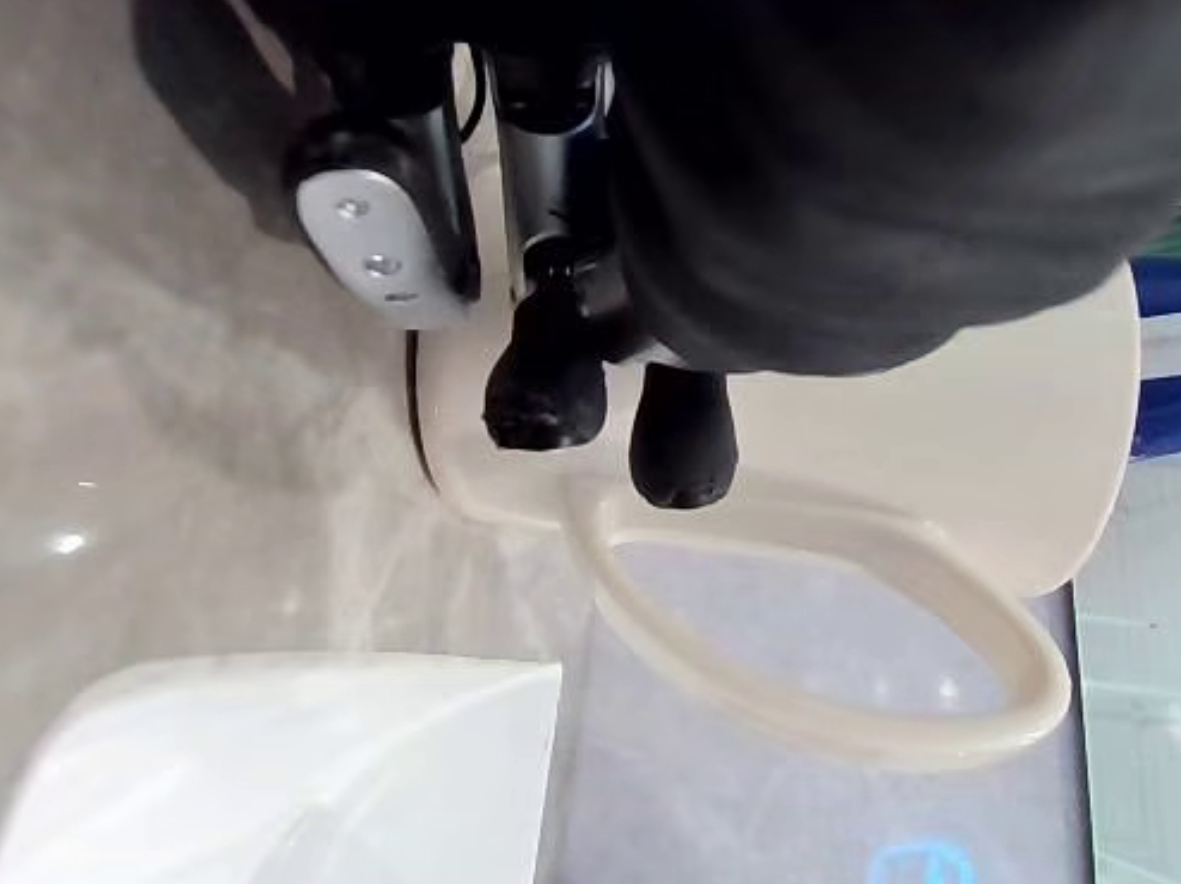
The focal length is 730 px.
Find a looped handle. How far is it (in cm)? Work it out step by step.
Pixel: (897, 550)
Opposite edges: (596, 590), (1067, 670)
Apparent span = √((1067 − 596)² + (670 − 590)²) = 478 px
Actual span ≈ 8.8 cm
Distance = focal length × actual span ÷ apparent span = 730 × 8.8 ÷ 478 = 13.4 cm
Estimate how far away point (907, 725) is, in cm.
12.4
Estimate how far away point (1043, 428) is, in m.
0.14
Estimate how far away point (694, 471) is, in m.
0.11
